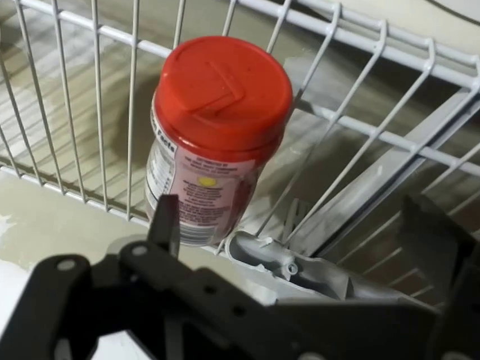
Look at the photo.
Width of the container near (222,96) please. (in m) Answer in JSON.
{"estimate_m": 0.060}
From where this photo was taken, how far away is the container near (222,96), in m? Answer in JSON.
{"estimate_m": 0.189}
